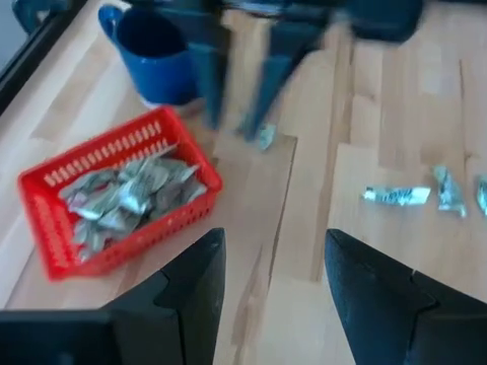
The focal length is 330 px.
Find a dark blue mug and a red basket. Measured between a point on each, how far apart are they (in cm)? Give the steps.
Dark blue mug: pixel (145, 35), depth ≈ 37.5 cm
Red basket: pixel (152, 132), depth ≈ 33.1 cm
Difference across the image ≈ 12.0 cm
Depth difference = 37.5 − 33.1 = 4.4 cm
Total distance = √(difference across the image² + depth difference²) = √(12.0² + 4.4²) = 12.8 cm
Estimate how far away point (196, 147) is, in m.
0.29
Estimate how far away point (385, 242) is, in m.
0.30
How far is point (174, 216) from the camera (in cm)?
27.3
